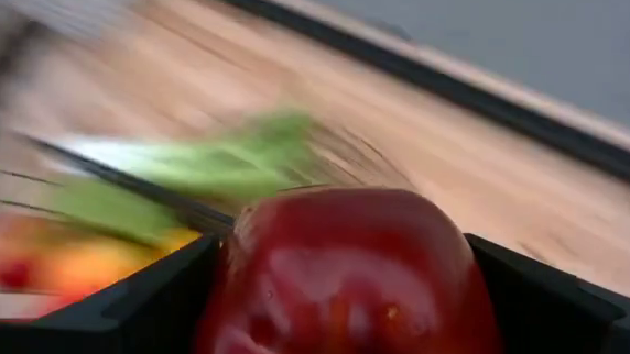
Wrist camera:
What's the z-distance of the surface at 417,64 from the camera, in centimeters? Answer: 33.4 cm
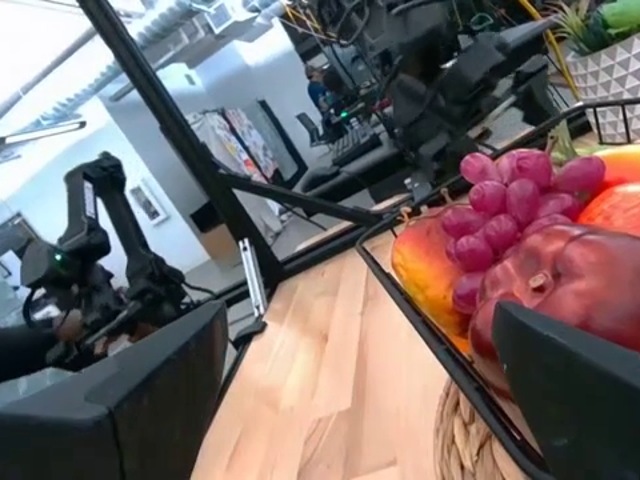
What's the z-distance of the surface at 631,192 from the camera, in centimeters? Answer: 18.5 cm
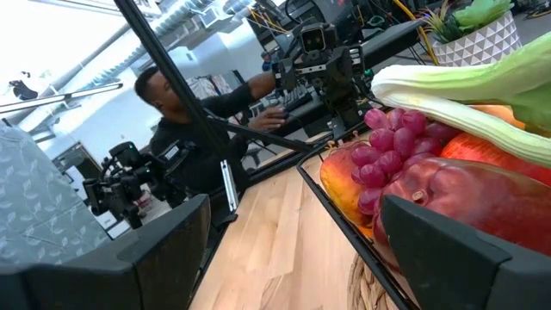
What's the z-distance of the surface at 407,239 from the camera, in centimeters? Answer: 9.0 cm
